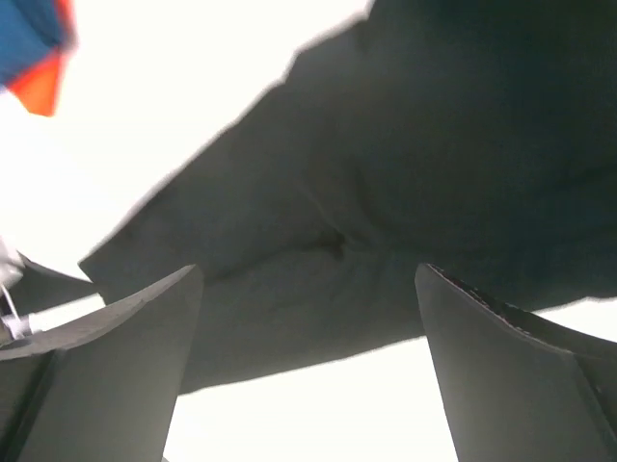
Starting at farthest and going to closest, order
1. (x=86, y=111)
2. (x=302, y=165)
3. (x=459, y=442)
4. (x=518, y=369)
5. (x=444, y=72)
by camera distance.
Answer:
(x=86, y=111), (x=302, y=165), (x=444, y=72), (x=459, y=442), (x=518, y=369)

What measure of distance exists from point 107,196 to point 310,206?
1.025 feet

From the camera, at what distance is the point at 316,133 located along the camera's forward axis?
30.0cm

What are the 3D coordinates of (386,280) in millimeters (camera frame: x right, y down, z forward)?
(54, 45, 294)

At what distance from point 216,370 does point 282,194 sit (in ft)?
0.756

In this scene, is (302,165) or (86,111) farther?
(86,111)

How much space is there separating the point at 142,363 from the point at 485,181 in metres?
0.225

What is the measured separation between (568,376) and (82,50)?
55.5 centimetres

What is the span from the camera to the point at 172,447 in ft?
1.627

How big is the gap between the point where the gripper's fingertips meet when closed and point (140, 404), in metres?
0.076

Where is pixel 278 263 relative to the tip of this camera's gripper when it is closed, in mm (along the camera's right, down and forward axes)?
(-34, 19, 197)

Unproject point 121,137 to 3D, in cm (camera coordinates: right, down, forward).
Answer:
(-23.0, -10.1, 43.8)

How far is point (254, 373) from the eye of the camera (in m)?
0.388

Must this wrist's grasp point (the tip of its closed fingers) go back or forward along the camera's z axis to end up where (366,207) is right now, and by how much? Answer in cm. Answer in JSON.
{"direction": "forward", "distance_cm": 13.9}

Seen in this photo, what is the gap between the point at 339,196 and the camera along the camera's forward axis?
0.966 ft

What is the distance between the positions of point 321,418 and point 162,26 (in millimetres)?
416

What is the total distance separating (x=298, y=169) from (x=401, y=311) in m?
0.140

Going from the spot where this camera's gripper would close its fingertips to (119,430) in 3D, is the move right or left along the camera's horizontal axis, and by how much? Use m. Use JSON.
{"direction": "left", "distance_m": 0.046}

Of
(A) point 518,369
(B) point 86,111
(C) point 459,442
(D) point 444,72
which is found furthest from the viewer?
(B) point 86,111

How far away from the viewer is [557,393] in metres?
0.066

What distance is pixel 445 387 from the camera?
12.1 cm

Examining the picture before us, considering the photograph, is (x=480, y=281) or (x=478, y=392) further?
(x=480, y=281)

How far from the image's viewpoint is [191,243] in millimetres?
394

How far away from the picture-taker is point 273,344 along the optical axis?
0.367m

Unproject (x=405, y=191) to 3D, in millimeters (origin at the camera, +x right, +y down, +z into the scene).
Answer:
(64, -23, 273)

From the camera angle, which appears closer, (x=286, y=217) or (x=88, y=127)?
(x=286, y=217)

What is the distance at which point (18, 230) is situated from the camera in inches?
24.26
